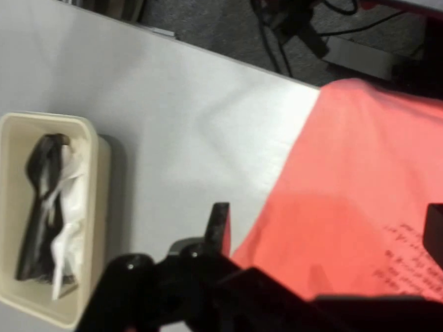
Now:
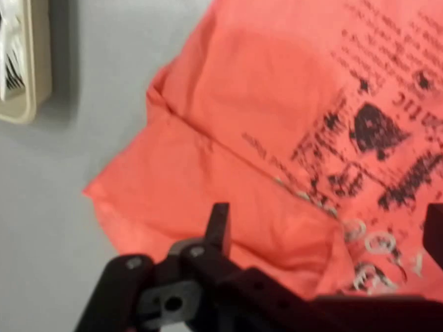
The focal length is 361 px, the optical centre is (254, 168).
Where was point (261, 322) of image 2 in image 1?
on the gripper
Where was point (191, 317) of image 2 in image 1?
on the gripper
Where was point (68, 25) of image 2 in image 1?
[123, 229]
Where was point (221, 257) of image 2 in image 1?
on the gripper
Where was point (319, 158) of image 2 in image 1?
out of view
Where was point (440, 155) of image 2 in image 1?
out of view
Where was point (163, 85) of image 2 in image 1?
hidden
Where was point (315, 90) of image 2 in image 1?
hidden
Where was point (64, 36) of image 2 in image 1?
[118, 239]
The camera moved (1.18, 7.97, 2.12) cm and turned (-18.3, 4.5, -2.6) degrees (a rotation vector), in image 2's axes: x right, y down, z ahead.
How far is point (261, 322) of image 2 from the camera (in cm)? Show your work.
Match in image 1: it moves with the camera, so can't triangulate
Depth ≈ 8.1 cm
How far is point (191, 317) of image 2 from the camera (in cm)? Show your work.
Match in image 1: it moves with the camera, so can't triangulate
Depth ≈ 11.6 cm
